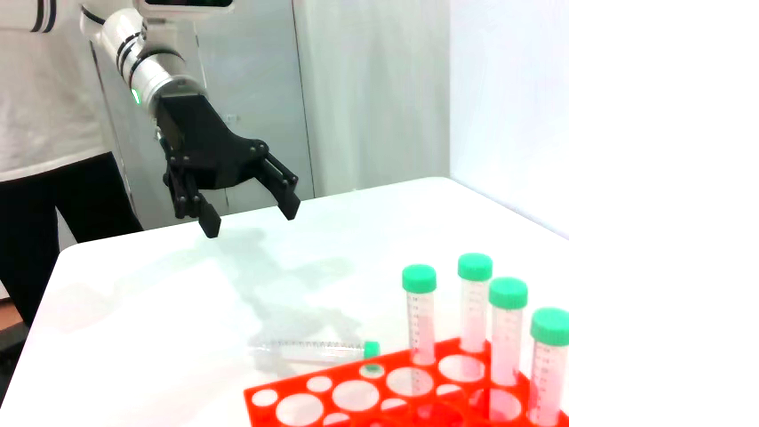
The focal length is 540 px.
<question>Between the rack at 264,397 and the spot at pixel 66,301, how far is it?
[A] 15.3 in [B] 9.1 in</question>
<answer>[A] 15.3 in</answer>
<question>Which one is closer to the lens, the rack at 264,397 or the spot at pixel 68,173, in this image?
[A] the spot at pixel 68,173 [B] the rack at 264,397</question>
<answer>[B] the rack at 264,397</answer>
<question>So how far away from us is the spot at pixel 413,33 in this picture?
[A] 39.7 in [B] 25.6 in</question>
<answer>[A] 39.7 in</answer>
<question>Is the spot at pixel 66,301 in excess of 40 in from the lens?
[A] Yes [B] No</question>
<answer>[B] No</answer>
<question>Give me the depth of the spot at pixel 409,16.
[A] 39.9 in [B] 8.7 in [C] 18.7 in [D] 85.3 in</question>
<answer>[A] 39.9 in</answer>
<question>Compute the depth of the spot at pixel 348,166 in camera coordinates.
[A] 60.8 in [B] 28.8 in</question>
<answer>[A] 60.8 in</answer>
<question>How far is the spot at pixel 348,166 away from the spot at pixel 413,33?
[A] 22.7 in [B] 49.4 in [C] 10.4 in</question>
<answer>[A] 22.7 in</answer>
